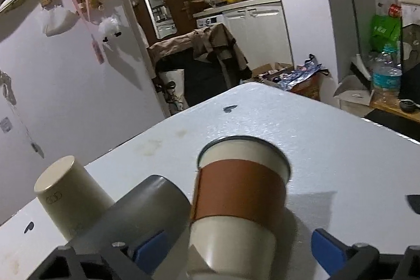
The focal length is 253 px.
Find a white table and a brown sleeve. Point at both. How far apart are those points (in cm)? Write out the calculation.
White table: pixel (354, 165), depth ≈ 25.0 cm
Brown sleeve: pixel (237, 205), depth ≈ 15.6 cm
Difference across the image ≈ 12.7 cm
Depth difference = 25.0 - 15.6 = 9.4 cm
Distance = √(difference across the image² + depth difference²) = √(12.7² + 9.4²) = 15.8 cm
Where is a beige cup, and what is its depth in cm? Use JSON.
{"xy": [68, 195], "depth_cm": 18.1}
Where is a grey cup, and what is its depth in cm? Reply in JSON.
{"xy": [148, 202], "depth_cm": 19.1}
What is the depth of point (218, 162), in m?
0.18
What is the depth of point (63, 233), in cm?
18.9
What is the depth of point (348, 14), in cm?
121.2
